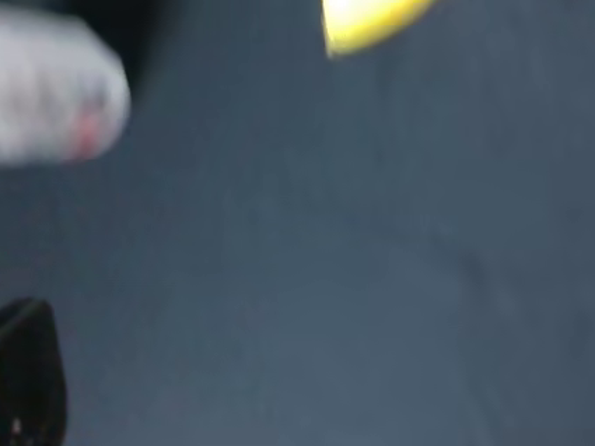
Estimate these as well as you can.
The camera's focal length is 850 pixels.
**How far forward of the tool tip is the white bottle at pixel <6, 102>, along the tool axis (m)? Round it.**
about 0.21 metres

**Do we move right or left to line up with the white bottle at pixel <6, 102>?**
left

